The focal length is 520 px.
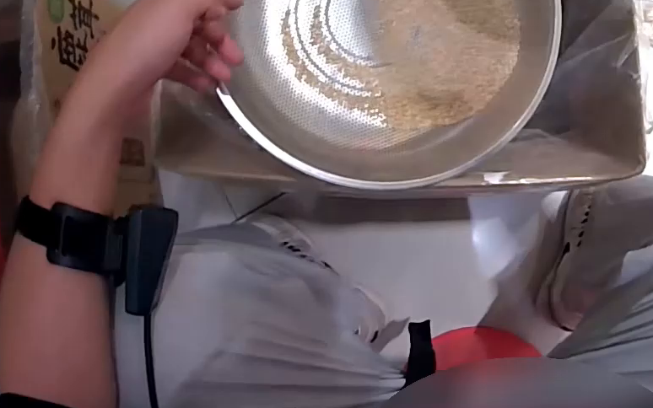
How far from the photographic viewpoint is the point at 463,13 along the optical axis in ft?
1.794

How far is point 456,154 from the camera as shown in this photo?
19.65 inches

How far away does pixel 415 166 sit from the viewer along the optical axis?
50.9cm

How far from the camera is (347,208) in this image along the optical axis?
0.821 m

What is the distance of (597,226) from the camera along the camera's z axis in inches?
24.75

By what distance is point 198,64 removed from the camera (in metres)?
0.399

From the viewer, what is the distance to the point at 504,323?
2.524 feet
